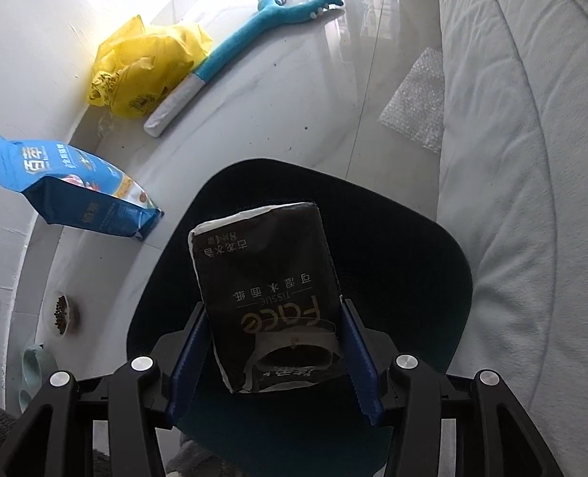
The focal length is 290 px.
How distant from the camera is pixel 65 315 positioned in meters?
0.552

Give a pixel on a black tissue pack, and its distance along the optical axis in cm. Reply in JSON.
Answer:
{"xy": [270, 285], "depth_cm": 10.8}

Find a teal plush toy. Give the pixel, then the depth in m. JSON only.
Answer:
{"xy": [255, 28], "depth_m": 0.628}

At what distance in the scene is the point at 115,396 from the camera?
0.189 feet

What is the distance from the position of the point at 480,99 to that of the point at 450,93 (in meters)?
0.112

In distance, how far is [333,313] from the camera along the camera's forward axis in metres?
0.109

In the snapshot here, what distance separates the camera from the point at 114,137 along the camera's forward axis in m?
0.672

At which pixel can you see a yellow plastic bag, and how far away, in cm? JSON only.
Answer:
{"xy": [141, 71], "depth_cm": 53.1}

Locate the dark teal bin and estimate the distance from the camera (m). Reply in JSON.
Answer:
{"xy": [442, 252], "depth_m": 0.176}

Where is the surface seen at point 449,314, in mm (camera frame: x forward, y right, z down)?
(168, 102, 49)

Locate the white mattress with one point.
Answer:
(537, 99)

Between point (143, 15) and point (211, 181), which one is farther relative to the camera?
point (143, 15)

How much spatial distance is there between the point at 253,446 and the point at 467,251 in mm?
205

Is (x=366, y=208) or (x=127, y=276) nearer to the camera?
(x=366, y=208)

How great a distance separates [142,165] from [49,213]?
31.3 cm

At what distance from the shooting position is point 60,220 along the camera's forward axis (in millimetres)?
361

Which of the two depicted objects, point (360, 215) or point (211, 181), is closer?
point (360, 215)

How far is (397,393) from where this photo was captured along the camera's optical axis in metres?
0.069

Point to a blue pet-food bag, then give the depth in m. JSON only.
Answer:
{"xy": [69, 190], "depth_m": 0.354}

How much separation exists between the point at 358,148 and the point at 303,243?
1.486ft

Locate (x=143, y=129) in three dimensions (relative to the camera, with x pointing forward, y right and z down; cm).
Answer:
(64.8, -38.5, -28.0)

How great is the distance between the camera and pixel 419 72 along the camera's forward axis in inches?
20.78

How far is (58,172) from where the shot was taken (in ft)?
1.140
